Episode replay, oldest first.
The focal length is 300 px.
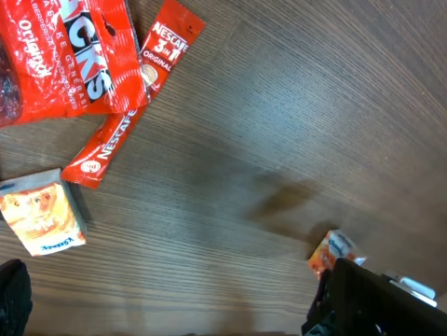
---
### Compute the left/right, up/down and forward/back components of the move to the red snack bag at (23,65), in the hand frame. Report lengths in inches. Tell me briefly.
Should be 3.4 inches left, 2.0 inches up and 4.0 inches forward.

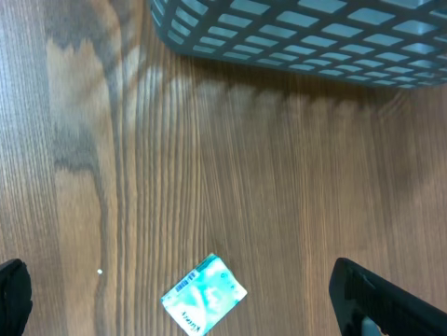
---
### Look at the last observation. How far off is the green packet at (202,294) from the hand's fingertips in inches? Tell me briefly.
Around 9.1 inches, I'd say.

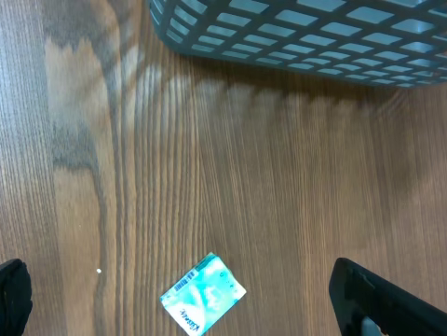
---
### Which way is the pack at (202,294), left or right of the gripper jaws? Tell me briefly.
Right, I think.

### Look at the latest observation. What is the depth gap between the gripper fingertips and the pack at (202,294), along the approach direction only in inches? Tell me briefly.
5.9 inches in the pointing direction.

